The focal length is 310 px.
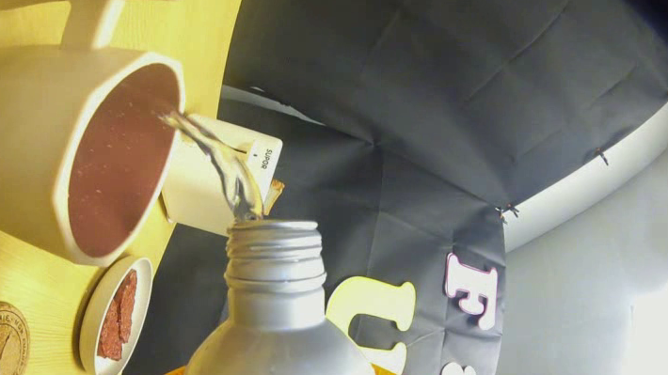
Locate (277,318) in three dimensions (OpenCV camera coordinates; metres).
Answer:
(-0.015, 0.040, 0.075)

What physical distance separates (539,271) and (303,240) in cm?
261.7

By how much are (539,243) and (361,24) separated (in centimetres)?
225.5

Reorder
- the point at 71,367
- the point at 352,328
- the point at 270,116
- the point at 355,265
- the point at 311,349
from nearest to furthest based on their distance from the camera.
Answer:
the point at 311,349 < the point at 71,367 < the point at 352,328 < the point at 355,265 < the point at 270,116

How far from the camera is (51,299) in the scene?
0.559 feet

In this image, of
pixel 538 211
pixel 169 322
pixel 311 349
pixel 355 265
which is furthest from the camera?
pixel 538 211

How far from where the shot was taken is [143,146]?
0.120m

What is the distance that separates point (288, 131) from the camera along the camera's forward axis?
1.043 meters

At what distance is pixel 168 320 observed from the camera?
1.770ft

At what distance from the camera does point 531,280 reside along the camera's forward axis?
2.033 m

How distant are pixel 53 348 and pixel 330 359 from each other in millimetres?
307

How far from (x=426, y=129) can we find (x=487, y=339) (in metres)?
1.002

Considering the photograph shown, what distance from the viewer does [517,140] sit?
3.947 feet

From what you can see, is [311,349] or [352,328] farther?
[352,328]

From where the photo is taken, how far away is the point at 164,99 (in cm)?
11.3

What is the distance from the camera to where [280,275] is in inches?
3.05

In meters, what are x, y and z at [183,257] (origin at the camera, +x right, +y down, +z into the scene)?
(-0.347, 0.177, 0.637)

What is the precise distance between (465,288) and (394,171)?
1.928ft

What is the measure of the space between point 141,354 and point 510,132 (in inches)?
60.70

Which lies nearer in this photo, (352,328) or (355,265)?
(352,328)

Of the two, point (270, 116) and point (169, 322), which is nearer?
point (169, 322)

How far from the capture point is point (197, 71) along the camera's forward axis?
45.3 centimetres

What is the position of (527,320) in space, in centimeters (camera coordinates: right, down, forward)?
(161.1, 107.4, 189.1)
